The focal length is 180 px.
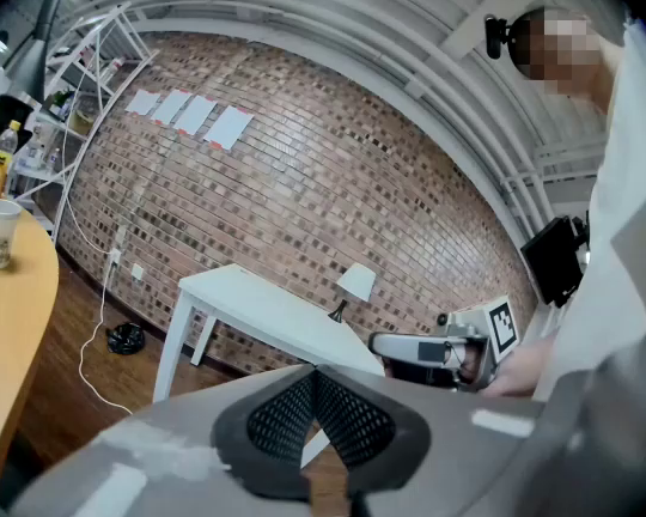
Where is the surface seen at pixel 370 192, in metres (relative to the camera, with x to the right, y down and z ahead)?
(0.320, -0.449, 1.181)

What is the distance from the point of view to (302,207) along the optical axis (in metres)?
1.102

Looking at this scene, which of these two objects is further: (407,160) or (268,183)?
(407,160)

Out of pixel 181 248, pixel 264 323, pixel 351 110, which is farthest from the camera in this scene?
pixel 351 110

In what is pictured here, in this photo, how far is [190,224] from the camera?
3.185 feet

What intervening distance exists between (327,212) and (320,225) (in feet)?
0.317

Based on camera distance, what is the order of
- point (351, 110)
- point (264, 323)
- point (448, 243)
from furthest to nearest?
1. point (448, 243)
2. point (351, 110)
3. point (264, 323)

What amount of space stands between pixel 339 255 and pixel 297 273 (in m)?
0.291

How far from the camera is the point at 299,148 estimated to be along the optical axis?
107.7 cm

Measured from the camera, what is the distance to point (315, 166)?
1.103 meters

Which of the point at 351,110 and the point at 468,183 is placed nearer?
the point at 351,110

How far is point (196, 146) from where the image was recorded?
3.094 feet

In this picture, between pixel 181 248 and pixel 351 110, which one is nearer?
pixel 181 248

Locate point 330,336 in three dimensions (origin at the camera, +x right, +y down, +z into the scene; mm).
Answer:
(36, 336, 733)

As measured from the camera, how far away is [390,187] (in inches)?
47.51

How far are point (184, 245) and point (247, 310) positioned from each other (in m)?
0.810

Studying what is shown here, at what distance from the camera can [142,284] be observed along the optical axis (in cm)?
90.8

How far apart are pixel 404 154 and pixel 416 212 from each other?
1.447ft

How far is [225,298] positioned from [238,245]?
0.597 m

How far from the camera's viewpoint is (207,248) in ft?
3.283

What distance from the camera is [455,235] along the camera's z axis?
1339 mm

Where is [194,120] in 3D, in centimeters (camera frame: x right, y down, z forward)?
(-86.1, -98.2, 91.9)

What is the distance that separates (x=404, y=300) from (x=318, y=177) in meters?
1.058
